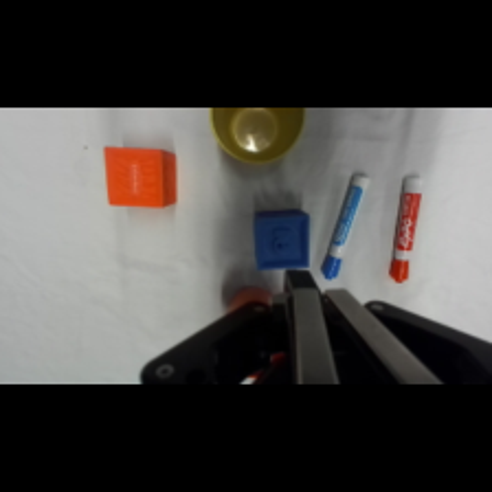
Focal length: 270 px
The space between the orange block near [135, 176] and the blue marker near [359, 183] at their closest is 7.4 inches.
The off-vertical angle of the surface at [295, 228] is 87°.
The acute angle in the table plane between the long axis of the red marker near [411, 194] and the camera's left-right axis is 89°.
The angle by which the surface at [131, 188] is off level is 3°.
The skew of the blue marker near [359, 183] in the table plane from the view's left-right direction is 77°.
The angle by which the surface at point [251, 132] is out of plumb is 88°.
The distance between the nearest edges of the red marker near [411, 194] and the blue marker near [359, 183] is 1.7 inches.
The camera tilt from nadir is 13°.
